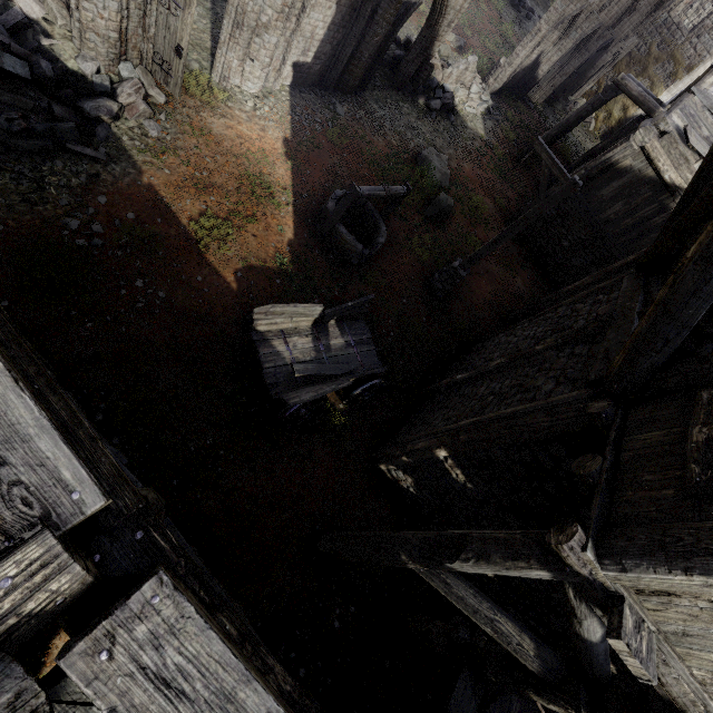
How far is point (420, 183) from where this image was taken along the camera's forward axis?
44.3 feet

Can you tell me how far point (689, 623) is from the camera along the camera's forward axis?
114 inches

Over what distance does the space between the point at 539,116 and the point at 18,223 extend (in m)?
27.7

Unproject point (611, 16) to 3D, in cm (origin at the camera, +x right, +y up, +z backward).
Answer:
(1423, 1902, -1992)

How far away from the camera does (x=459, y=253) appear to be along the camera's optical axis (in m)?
13.2

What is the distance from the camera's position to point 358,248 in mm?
9922

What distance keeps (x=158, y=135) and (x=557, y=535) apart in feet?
36.1

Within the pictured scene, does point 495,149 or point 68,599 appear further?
point 495,149

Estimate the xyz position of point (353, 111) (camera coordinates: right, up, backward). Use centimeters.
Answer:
(-10, 891, -1299)

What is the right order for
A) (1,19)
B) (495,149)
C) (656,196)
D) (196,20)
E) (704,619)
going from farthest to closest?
1. (495,149)
2. (656,196)
3. (196,20)
4. (1,19)
5. (704,619)

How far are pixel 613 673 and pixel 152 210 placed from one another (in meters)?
13.4

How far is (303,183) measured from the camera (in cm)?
1053

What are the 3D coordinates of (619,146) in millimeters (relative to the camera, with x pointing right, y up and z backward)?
(9215, 7345, -12469)

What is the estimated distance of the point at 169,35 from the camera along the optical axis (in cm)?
825

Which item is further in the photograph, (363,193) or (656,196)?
(656,196)

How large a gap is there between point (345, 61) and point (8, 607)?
49.8 ft

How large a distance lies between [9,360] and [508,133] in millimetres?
22746

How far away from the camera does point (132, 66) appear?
8.30m

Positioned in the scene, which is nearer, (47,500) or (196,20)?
(47,500)

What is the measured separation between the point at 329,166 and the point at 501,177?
9844mm

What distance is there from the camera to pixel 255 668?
5.95 feet

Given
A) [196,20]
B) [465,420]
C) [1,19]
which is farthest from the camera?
[196,20]

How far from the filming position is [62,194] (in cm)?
707
